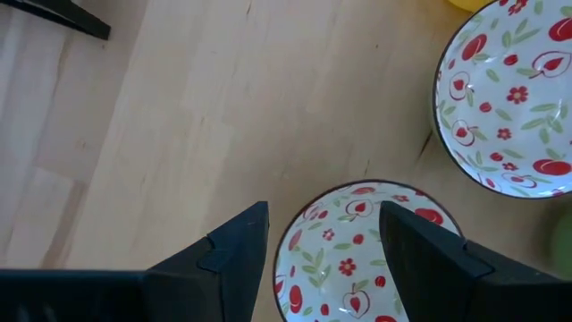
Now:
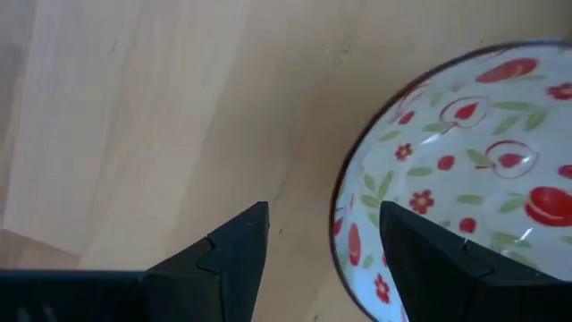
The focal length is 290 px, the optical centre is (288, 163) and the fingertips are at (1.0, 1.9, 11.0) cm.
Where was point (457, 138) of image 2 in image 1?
[360, 222]
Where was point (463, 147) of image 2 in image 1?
[366, 228]
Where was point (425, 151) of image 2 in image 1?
[343, 233]
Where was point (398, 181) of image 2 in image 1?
[328, 254]
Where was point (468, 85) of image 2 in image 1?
[351, 195]
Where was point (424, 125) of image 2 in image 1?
[337, 217]
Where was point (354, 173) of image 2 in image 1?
[289, 251]
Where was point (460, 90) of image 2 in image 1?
[350, 197]
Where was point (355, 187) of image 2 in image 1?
[295, 260]
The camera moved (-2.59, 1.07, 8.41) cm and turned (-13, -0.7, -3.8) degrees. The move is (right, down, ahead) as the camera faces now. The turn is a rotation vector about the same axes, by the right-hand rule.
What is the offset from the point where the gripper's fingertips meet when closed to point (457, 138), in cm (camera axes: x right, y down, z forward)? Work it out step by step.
Match in image 1: (360, 222)
Lens distortion: small
With the camera's turn undone = (360, 222) rotated by (13, 0.7, 3.8) degrees = (360, 160)
Parallax in x = 360 - 457 = -97 px
Pixels from centre = 360 - 288 = 72 px
Depth = (focal length * move right - pixels from centre * move ahead) / parallax = (290 * (-2.59) - 72 * 8.41) / (-97) = (-751.1 - 605.52) / (-97) = -1356.62 / (-97) = 14.0 cm
Right of the camera = (x - centre x) * depth / focal length = (457 - 288) * 14.0 / 290 = 8.2 cm
Down from the camera = (y - centre y) * depth / focal length = (138 - 163) * 14.0 / 290 = -1.2 cm
From the fingertips = (right, down, depth) - fingertips = (8.2, -1.2, 14.0) - (1.0, 1.9, 11.0) = (7.2, -3.1, 3.0) cm
Between the fingers? no
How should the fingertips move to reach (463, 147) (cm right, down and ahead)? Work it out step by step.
Match in image 1: (366, 228)
Lens distortion: small
With the camera's turn undone = (366, 228) rotated by (13, 0.7, 3.8) degrees = (366, 166)
Parallax in x = 366 - 463 = -97 px
Pixels from centre = 366 - 288 = 78 px
Depth = (focal length * move right - pixels from centre * move ahead) / parallax = (290 * (-2.59) - 78 * 8.41) / (-97) = (-751.1 - 655.98) / (-97) = -1407.08 / (-97) = 14.5 cm
Right of the camera = (x - centre x) * depth / focal length = (463 - 288) * 14.5 / 290 = 8.8 cm
Down from the camera = (y - centre y) * depth / focal length = (147 - 163) * 14.5 / 290 = -0.8 cm
From the fingertips = (right, down, depth) - fingertips = (8.8, -0.8, 14.5) - (1.0, 1.9, 11.0) = (7.8, -2.7, 3.5) cm
Between the fingers? no
